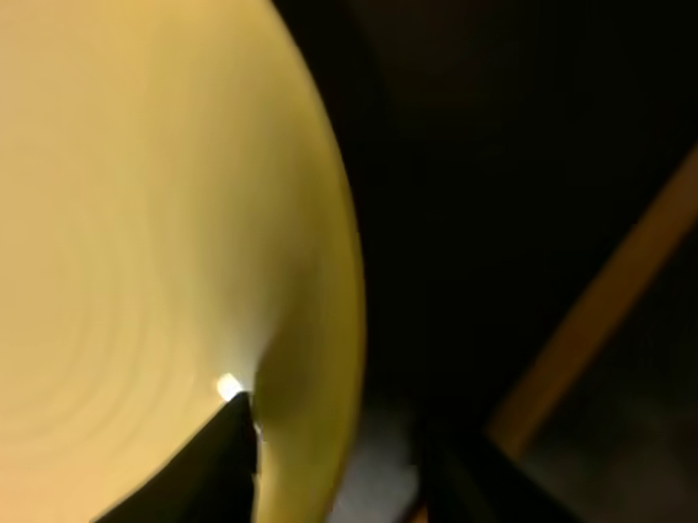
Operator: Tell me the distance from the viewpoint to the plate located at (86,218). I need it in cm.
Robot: The camera is 10.6 centimeters from the plate located at (86,218).
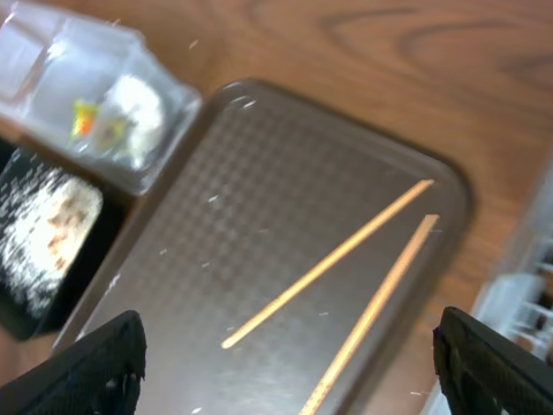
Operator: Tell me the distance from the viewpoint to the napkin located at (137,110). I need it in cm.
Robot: The camera is 44.0 centimeters from the napkin located at (137,110).
